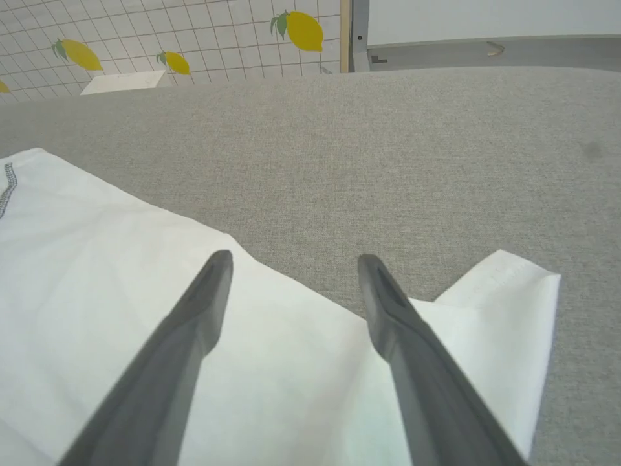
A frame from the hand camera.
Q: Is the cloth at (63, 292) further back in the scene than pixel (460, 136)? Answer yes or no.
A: No
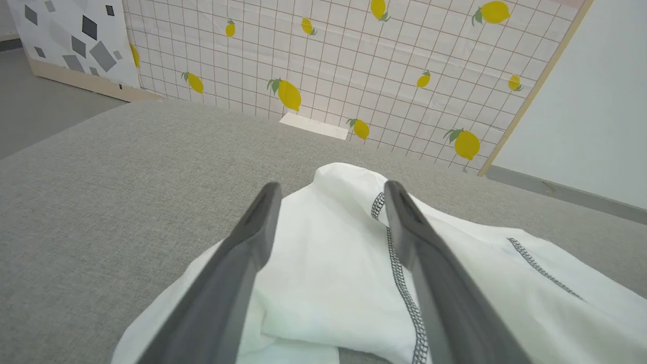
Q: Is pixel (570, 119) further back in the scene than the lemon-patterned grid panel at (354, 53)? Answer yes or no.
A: Yes
